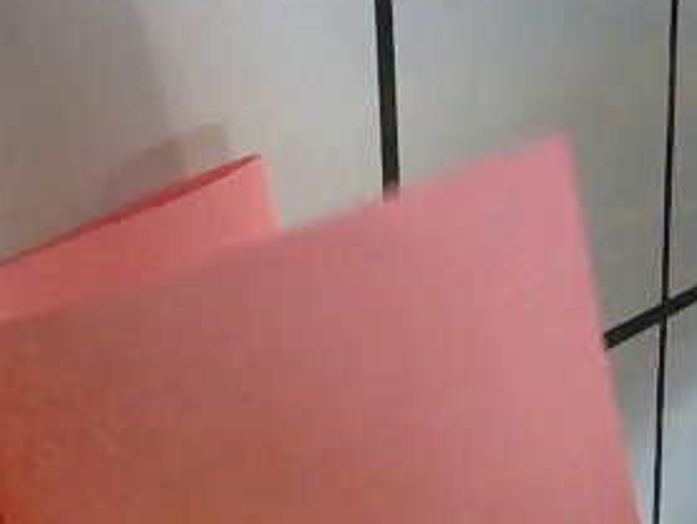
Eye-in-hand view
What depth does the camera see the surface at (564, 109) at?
17.6 centimetres.
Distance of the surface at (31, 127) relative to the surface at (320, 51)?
Straight line: 4.4 centimetres.
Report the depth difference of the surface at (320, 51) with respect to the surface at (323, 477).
It's 4.1 centimetres farther away.
